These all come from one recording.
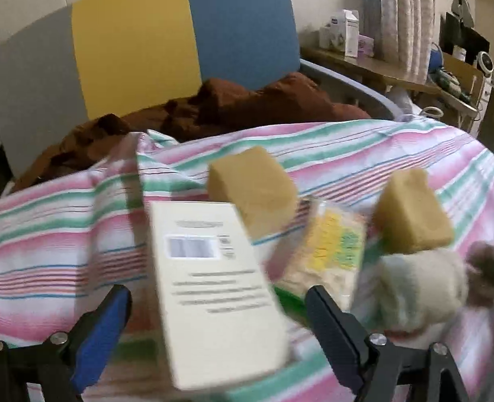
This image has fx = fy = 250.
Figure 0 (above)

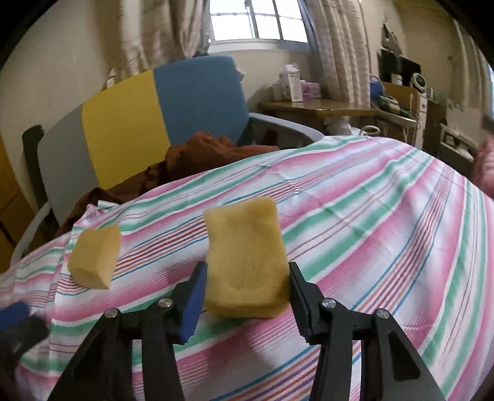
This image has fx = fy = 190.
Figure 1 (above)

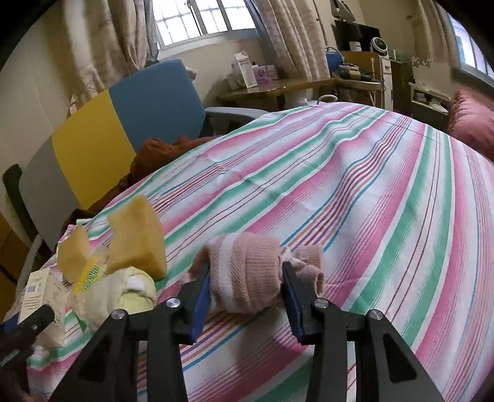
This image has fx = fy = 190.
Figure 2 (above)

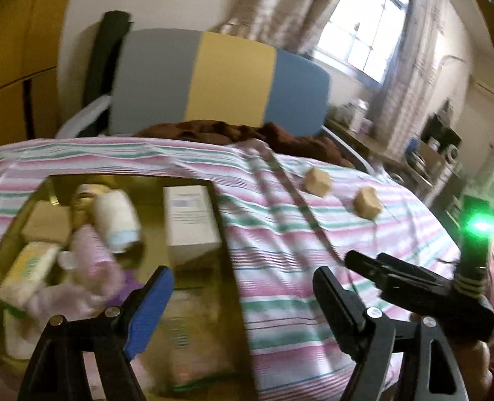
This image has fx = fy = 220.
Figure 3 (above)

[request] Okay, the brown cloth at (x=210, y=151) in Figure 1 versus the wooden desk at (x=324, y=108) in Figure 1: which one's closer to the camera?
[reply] the brown cloth
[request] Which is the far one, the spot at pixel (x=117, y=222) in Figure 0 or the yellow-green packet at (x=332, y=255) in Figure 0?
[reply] the spot at pixel (x=117, y=222) in Figure 0
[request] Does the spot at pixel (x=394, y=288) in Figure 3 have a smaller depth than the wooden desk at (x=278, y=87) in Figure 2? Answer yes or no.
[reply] yes
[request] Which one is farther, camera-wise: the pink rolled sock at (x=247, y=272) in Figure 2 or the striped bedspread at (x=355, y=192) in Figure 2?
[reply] the striped bedspread
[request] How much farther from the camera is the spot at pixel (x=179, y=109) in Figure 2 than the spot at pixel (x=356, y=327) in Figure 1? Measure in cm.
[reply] 66.2 cm
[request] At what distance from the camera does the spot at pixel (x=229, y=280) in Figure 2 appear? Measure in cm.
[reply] 9.9 cm
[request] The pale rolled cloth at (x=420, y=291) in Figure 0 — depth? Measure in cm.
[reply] 11.8 cm
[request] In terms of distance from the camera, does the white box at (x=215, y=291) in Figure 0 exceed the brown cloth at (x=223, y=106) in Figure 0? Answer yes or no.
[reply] no
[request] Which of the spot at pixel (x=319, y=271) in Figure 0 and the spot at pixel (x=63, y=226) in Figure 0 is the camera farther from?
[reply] the spot at pixel (x=63, y=226) in Figure 0
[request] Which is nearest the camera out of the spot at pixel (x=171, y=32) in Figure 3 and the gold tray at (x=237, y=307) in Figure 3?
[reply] the gold tray at (x=237, y=307) in Figure 3
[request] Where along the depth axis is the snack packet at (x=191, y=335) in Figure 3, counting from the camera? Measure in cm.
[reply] 15.5 cm
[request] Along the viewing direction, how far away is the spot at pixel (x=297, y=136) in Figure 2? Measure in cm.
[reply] 29.4 cm
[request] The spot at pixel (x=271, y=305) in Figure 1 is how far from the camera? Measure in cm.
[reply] 9.6 cm
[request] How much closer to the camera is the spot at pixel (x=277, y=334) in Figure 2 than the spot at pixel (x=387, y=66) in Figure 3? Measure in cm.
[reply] 114.6 cm
